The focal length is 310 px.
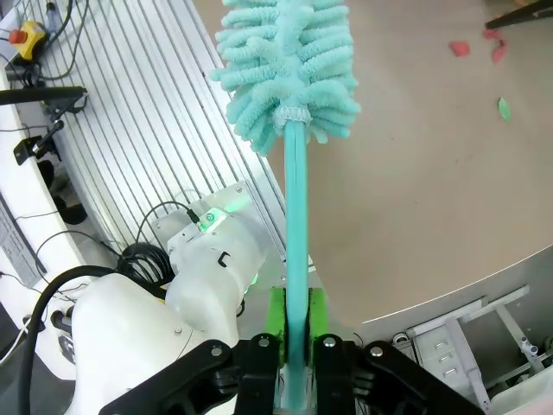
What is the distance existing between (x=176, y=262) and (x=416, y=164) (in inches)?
18.26

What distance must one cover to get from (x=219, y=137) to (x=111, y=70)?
0.974 feet

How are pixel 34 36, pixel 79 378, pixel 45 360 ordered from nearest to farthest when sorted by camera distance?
pixel 79 378 → pixel 34 36 → pixel 45 360

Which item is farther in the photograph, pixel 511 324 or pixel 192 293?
pixel 511 324

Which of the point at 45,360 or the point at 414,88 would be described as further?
the point at 45,360

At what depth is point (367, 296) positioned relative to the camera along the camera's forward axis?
0.502m

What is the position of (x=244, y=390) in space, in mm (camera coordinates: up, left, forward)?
(-51, 9, 81)

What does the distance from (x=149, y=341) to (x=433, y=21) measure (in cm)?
55.0

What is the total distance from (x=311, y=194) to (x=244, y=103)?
32.6 cm

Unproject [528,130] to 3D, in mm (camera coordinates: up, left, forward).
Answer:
(134, -401, 365)

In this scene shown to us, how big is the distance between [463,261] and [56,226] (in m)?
0.833

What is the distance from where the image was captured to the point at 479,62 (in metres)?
0.349

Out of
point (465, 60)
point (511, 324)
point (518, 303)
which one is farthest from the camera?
point (518, 303)

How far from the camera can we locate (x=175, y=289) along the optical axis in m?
0.431

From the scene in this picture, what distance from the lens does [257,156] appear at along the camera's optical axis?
22.86 inches

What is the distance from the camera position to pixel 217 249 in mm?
515

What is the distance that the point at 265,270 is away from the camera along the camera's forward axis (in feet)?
2.139

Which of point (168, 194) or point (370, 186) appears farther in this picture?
point (168, 194)

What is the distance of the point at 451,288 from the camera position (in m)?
0.476

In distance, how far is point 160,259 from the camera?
68.5 centimetres

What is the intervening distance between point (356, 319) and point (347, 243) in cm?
15.4

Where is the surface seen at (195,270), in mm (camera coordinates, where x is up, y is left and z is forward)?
(-84, 120, 454)

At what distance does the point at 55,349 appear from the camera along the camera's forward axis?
31.25 inches
